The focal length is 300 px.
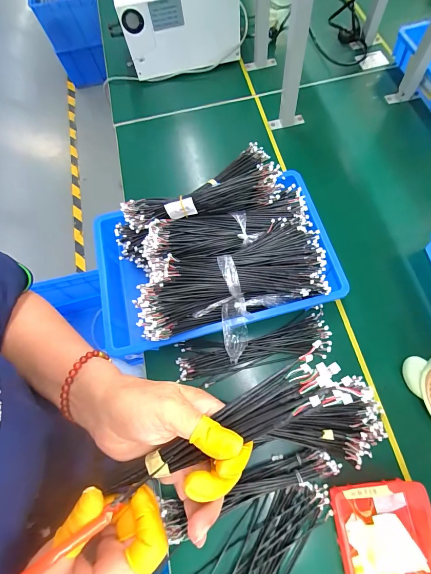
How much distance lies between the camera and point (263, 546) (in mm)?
454

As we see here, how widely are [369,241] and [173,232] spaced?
43.7 centimetres

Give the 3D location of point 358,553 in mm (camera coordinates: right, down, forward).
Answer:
(213, 395, 437)

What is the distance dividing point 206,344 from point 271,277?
183mm

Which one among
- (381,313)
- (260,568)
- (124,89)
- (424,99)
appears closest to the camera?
(260,568)

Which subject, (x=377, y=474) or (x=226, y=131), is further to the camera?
(x=226, y=131)

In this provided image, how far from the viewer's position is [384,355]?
61.3 centimetres

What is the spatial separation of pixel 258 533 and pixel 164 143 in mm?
926

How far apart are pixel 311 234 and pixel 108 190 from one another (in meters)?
1.632

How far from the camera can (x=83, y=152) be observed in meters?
1.789

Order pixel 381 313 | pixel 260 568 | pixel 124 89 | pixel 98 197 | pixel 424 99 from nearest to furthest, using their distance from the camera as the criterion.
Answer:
pixel 260 568
pixel 381 313
pixel 424 99
pixel 124 89
pixel 98 197

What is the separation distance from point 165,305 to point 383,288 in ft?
1.586

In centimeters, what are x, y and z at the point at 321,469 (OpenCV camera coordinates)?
(16.9, 28.8, 46.6)

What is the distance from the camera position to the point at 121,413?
7.92 inches

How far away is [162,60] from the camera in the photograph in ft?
2.583

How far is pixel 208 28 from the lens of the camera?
0.739 meters

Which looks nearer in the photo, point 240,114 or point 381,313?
point 381,313

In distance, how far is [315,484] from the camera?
47.4 cm

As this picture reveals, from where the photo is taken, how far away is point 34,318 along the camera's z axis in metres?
0.304

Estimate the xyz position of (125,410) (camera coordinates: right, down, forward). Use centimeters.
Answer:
(-5.9, 8.1, 20.1)

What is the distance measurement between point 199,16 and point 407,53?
55.2cm

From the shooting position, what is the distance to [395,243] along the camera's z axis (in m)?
0.625

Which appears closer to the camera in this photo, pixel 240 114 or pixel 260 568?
pixel 260 568
